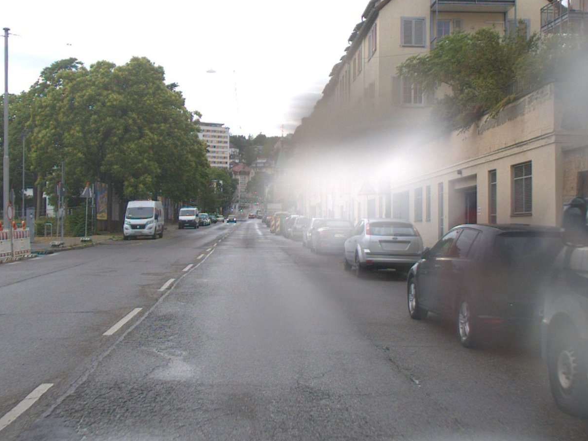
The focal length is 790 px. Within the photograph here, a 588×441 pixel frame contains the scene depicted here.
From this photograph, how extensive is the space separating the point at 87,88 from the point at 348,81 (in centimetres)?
1901

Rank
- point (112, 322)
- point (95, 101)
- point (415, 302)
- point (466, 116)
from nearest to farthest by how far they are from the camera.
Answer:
point (112, 322) < point (415, 302) < point (466, 116) < point (95, 101)

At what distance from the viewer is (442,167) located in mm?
30931

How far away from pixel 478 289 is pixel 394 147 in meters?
32.6

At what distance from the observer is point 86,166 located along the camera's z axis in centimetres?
6351

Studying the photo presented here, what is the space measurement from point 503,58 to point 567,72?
12.2 feet

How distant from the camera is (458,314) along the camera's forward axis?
10020mm

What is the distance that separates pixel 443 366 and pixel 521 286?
1.64m

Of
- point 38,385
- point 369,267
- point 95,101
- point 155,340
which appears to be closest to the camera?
point 38,385

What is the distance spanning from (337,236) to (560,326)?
24.4 metres

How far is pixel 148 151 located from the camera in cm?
5587

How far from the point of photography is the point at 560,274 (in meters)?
6.85

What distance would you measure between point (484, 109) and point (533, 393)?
63.1ft

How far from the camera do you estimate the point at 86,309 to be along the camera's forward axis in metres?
12.7

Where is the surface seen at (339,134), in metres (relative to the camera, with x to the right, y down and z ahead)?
(3.88, -7.05, 68.16)

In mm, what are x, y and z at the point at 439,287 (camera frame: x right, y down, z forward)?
(2004, 881, 11015)

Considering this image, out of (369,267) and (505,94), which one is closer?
(369,267)

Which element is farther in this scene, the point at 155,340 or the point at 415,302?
the point at 415,302

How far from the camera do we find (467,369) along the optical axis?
26.5 feet

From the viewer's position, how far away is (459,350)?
30.1ft

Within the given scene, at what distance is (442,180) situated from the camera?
31.0 metres

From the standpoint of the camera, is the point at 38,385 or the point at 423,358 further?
the point at 423,358

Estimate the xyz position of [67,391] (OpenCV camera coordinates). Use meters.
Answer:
(-1.96, 1.41, 6.84)
